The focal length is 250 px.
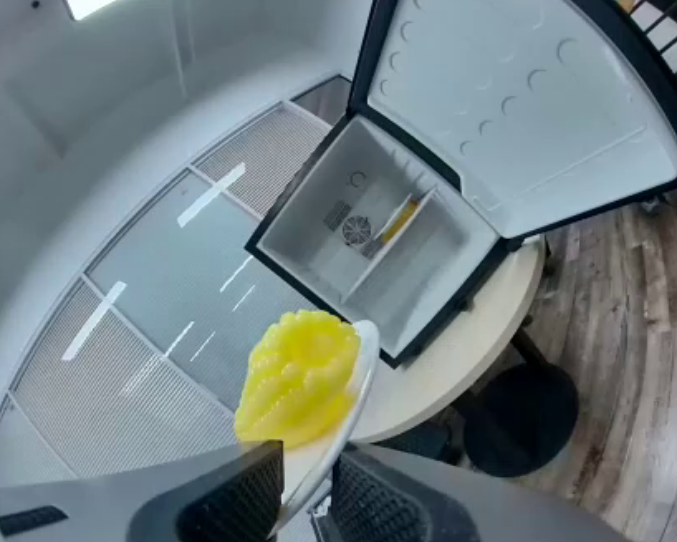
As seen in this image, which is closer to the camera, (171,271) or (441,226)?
(441,226)

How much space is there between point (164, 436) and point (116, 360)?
57.3 cm

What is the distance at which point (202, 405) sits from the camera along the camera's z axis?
1187 millimetres

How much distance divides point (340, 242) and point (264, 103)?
6.981ft

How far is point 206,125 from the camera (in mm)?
1905

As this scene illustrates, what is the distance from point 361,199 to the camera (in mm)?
744

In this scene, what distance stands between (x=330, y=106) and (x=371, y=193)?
227.0 cm

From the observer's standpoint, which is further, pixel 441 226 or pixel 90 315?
pixel 90 315

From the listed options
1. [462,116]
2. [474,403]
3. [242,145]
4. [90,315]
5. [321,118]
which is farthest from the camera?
[321,118]

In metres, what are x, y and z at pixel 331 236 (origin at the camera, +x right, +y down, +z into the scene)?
(-0.019, -0.104, 0.755)

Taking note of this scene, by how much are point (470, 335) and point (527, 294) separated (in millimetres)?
130

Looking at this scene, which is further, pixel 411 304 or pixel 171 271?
pixel 171 271

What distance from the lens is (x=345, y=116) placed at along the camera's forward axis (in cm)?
53.3

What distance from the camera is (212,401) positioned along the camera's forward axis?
1211 mm

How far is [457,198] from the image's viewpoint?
543 mm

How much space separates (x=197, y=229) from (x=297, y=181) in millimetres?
1356

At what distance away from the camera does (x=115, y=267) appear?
1.328 meters

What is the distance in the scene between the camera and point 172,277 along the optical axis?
1.412 meters

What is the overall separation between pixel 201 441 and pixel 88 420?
2.628 feet

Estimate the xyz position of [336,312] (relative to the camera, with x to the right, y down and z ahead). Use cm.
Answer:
(-0.3, 9.1, 55.0)

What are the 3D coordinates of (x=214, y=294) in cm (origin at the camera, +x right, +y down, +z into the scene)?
(-77.3, 12.6, 144.5)

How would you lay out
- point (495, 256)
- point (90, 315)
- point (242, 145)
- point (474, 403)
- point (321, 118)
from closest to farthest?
1. point (495, 256)
2. point (474, 403)
3. point (90, 315)
4. point (242, 145)
5. point (321, 118)

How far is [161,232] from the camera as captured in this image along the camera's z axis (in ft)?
4.932
